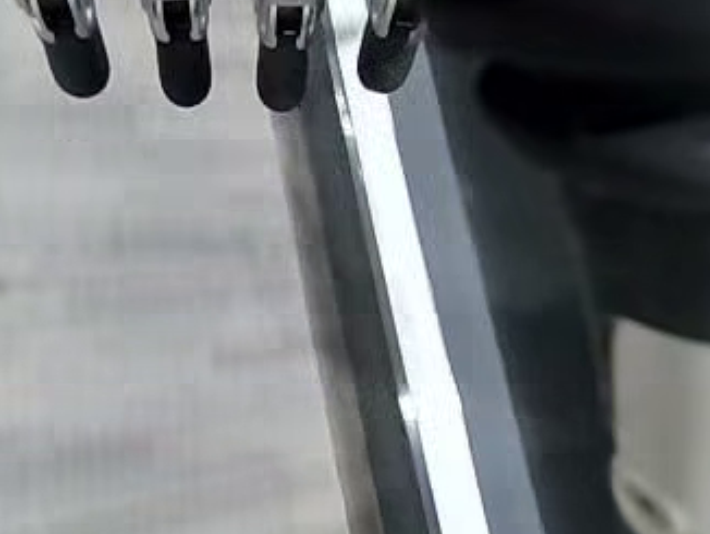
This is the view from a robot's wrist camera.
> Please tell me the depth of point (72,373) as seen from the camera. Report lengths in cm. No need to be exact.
57 centimeters
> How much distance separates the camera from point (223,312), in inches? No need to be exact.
26 inches
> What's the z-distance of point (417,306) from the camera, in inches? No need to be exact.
23 inches
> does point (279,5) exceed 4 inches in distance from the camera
yep
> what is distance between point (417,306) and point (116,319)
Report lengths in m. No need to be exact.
0.27 meters
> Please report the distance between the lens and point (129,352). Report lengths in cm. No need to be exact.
60 centimeters
